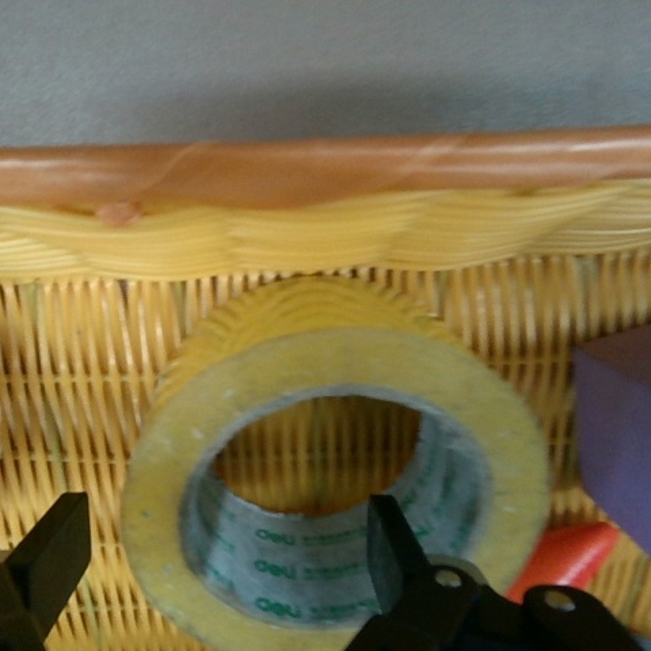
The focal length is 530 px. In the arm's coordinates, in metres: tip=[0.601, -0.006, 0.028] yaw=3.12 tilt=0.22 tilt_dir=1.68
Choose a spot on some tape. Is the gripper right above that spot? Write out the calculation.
Tape: at (331, 468)
Spot straight below the gripper: (229, 492)
Offset right in the picture: about 0.037 m
Offset up in the picture: about 0.003 m
Picture right, in the arm's axes = (cos(yaw), sin(yaw)) = (cos(3.12), sin(3.12)) = (-1.000, 0.022)
Picture up, in the arm's axes = (-sin(yaw), cos(yaw)) = (-0.022, -1.000)
Move = offset right * picture right + offset up * picture up = 0.037 * (-1.000, 0.022) + 0.003 * (-0.022, -1.000) = (-0.037, -0.002) m
Target = tip + move = (0.601, -0.006) + (-0.037, -0.002) = (0.564, -0.008) m
Length of the move = sqrt((-0.037)^2 + (-0.002)^2) = 0.037 m
Lined up (within 0.02 m)? 0.037 >= 0.02, so no
